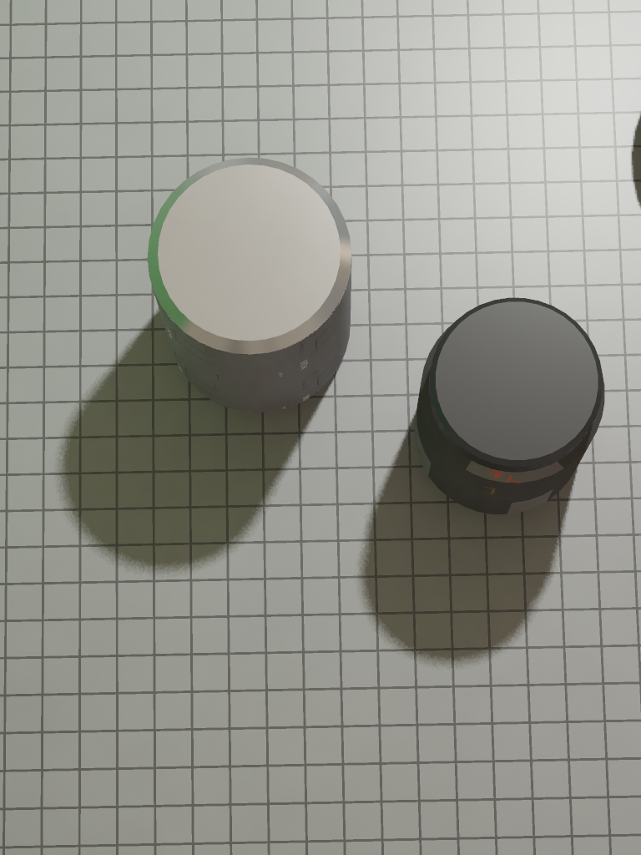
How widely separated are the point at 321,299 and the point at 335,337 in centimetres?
4.8

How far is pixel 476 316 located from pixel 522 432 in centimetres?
4.6

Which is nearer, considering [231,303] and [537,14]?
[231,303]

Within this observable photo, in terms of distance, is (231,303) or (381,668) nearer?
(231,303)

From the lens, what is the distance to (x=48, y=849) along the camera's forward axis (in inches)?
35.13

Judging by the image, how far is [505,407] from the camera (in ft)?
2.713

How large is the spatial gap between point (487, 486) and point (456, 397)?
4.5 centimetres

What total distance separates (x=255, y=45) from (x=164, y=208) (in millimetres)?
152

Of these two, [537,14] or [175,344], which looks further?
[537,14]

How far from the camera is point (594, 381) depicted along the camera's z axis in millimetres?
828

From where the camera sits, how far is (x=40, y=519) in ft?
3.013

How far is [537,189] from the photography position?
0.945 metres

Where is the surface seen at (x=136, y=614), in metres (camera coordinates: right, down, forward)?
(-0.073, 0.074, 0.911)

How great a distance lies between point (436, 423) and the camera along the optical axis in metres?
0.843

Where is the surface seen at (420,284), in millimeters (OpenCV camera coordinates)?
(41, -59, 937)

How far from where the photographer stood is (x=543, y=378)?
2.719 ft

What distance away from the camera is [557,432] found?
825 mm
